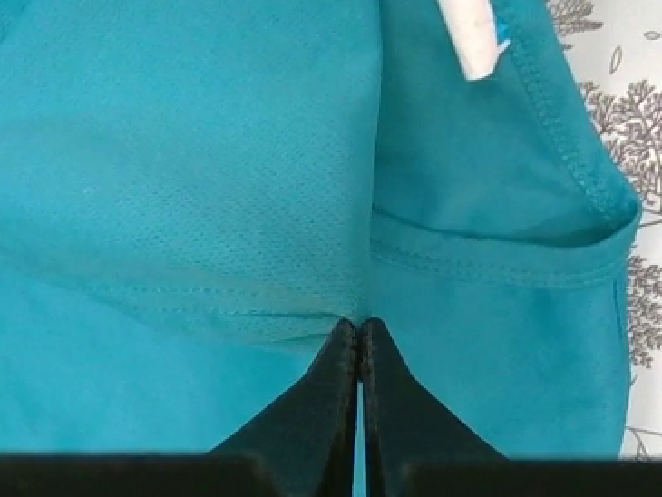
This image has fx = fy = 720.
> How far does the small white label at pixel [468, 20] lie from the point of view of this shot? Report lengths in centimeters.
around 17.4 centimeters
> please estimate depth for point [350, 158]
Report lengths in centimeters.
around 16.0 centimeters
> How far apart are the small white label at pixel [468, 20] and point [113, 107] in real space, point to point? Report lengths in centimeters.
around 9.0 centimeters
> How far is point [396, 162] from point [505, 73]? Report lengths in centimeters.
around 4.0 centimeters
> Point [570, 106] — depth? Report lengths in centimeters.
around 19.1 centimeters
